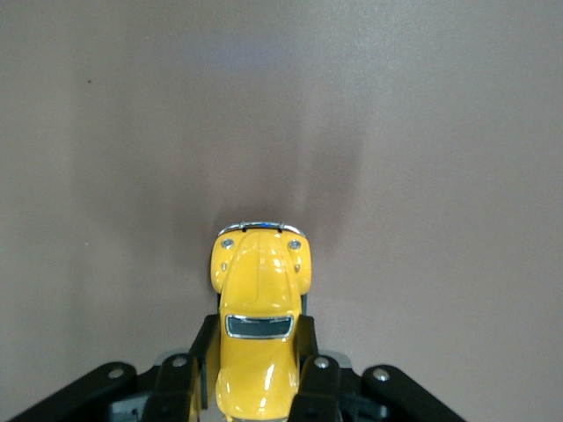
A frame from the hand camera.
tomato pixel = Tomato not visible
measured depth of pixel (200, 120) = 15.7 centimetres
